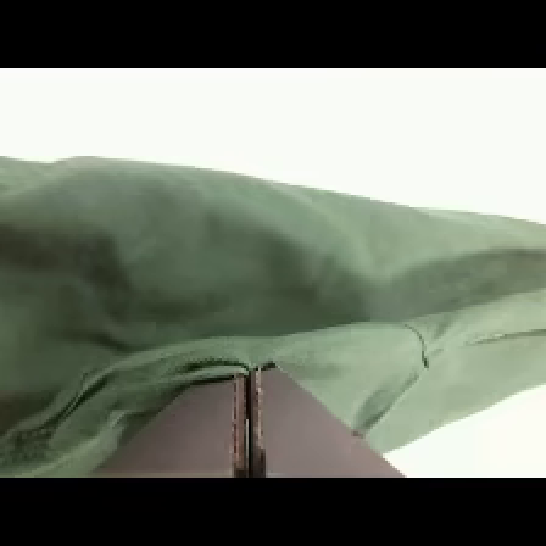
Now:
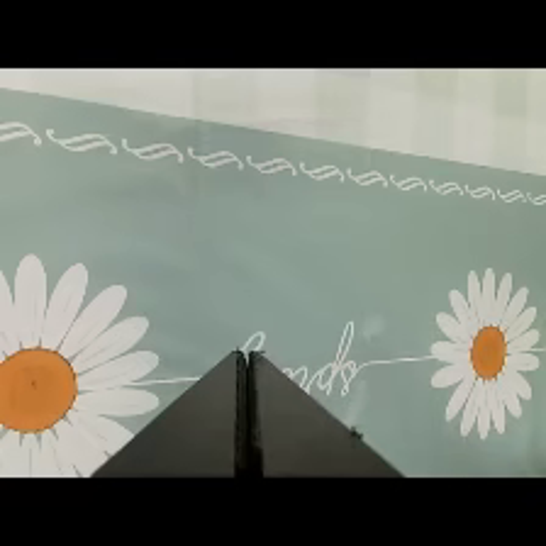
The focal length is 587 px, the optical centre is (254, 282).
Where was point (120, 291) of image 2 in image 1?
out of view
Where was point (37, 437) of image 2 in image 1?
out of view
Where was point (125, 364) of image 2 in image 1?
out of view
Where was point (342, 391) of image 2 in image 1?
out of view
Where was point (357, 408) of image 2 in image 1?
out of view
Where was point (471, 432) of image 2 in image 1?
out of view
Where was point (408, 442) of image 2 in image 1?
out of view
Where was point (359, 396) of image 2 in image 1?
out of view
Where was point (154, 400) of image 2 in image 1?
out of view
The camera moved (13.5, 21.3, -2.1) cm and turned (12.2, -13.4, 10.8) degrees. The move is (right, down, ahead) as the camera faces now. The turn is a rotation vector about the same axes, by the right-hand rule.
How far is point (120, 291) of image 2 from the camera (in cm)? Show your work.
In image 1: out of view, so can't triangulate
Depth ≈ 28.0 cm
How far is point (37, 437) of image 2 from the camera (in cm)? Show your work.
In image 1: out of view, so can't triangulate
Depth ≈ 26.1 cm
